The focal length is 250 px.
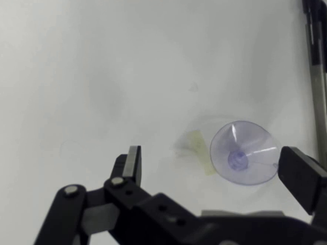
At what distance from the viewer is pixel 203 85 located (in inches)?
6.61

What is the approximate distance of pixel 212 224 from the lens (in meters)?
0.08

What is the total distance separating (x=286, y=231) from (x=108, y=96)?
0.444 feet

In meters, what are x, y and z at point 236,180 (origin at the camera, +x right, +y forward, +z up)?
(0.053, 0.188, -0.043)

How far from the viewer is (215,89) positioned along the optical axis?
16.8cm

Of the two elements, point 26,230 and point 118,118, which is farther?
point 26,230

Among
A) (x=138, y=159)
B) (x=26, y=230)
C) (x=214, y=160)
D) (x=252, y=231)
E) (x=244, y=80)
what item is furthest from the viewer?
(x=26, y=230)

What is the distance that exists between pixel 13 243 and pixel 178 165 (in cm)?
18.2

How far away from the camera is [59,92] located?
0.599 ft

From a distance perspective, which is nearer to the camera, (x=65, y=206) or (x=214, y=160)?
(x=65, y=206)

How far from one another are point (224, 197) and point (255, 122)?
0.06m

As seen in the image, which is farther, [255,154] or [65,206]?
[255,154]

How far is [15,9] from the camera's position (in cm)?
16.7

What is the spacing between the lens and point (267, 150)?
17.7cm

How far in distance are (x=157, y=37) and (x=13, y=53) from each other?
0.10 m

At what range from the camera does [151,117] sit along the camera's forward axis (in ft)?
0.59

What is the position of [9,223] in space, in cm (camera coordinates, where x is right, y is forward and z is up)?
(-14.2, 23.1, -9.3)

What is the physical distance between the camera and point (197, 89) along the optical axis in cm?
16.9

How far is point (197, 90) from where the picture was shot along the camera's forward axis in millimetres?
170

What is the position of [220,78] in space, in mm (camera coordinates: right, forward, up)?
(37, 165, 28)

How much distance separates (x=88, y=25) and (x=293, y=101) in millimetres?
141

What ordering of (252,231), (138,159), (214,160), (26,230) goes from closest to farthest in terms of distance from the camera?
(252,231)
(138,159)
(214,160)
(26,230)

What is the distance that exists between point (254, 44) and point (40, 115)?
0.521 ft
